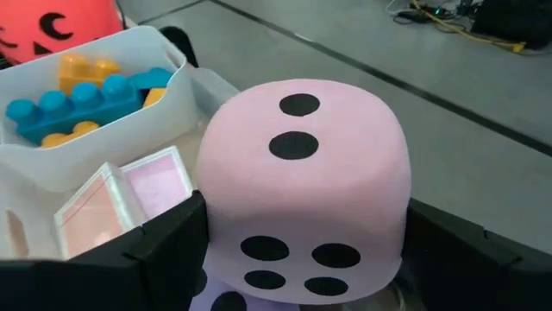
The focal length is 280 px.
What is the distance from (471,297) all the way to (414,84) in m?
1.508

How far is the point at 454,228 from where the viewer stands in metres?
0.075

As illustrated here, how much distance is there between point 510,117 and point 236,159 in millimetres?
1578

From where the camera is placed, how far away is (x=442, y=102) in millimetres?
1304

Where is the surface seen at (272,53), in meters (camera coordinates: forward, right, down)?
(1.546, -0.022, -0.569)

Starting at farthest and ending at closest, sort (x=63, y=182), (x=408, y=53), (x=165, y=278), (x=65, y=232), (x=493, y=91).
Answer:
(x=408, y=53) → (x=493, y=91) → (x=63, y=182) → (x=65, y=232) → (x=165, y=278)

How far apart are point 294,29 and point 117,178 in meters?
1.769

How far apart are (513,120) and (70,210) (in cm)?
159.6

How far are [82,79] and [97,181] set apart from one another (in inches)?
4.99

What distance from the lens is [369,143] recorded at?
8.9 cm

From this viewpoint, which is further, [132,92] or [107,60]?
[107,60]

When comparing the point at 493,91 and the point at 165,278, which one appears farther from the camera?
the point at 493,91

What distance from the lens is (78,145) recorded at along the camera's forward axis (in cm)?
23.3

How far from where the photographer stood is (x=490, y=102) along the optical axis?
51.27 inches

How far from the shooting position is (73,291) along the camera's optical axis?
0.140ft

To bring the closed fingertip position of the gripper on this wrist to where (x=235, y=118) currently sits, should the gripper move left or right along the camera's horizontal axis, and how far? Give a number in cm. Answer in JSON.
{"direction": "left", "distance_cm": 2.5}

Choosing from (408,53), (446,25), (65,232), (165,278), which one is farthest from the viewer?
(446,25)

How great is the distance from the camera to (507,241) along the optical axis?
6.8cm

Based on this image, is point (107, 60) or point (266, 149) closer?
point (266, 149)

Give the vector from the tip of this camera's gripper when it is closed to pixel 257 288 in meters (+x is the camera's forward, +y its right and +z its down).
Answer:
(0.008, -0.018, 0.036)

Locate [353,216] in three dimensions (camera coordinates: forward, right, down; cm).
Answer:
(8.3, 2.3, 1.7)

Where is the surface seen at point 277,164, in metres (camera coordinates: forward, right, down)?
(0.087, 0.000, 0.002)

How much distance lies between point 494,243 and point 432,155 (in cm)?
117.6

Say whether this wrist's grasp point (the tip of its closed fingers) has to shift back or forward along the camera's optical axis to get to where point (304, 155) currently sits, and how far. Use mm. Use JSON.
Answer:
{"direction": "back", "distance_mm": 21}

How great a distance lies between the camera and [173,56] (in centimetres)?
29.6

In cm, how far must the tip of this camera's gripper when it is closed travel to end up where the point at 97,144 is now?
21.2

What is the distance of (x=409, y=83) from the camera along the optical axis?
1385mm
